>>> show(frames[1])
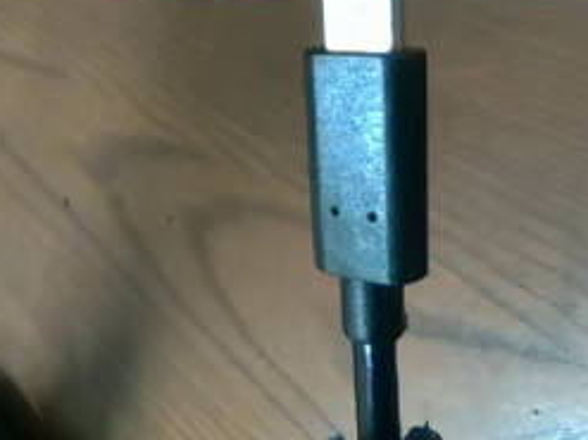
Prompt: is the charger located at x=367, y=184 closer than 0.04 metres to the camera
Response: no

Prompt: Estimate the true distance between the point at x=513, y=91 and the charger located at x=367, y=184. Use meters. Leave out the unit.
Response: 0.229

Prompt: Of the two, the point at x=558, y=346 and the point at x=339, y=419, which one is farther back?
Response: point at x=339, y=419

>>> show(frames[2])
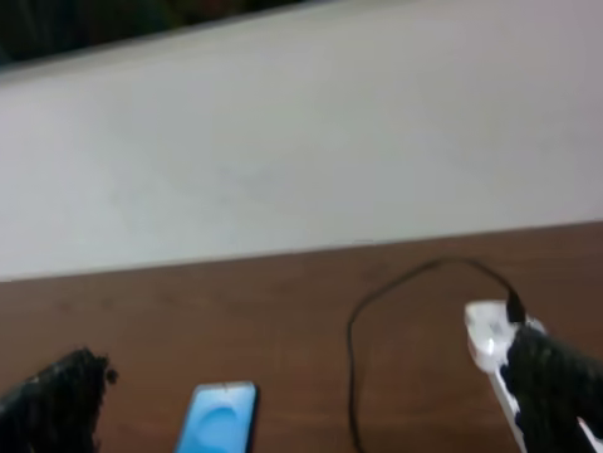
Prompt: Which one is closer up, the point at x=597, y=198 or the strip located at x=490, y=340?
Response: strip located at x=490, y=340

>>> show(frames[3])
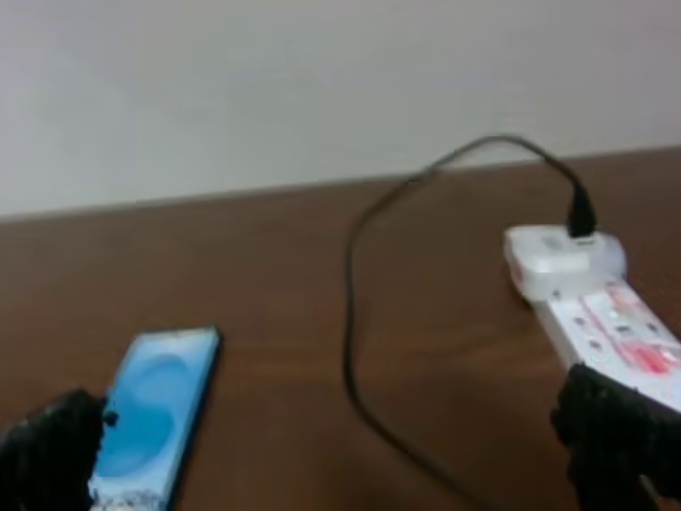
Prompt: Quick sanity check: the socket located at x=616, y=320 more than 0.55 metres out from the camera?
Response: no

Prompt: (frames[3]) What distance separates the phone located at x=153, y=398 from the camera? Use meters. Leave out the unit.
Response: 0.312

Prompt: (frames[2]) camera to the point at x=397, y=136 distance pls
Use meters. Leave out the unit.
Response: 0.607

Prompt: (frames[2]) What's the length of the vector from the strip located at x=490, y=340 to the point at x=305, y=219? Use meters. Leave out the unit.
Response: 0.357

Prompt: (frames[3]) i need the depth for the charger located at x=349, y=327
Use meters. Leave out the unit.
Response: 0.365

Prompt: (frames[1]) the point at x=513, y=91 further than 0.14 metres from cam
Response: yes

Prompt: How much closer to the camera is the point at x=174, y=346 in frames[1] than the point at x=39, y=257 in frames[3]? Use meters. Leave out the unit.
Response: 0.129

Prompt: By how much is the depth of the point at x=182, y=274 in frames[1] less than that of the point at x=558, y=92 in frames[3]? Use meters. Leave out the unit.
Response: 0.140

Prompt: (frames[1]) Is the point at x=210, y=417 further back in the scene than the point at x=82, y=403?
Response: no

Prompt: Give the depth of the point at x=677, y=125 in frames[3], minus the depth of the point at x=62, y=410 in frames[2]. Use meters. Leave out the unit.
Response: 0.486

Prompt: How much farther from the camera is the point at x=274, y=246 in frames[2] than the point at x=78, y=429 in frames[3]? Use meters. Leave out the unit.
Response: 0.629

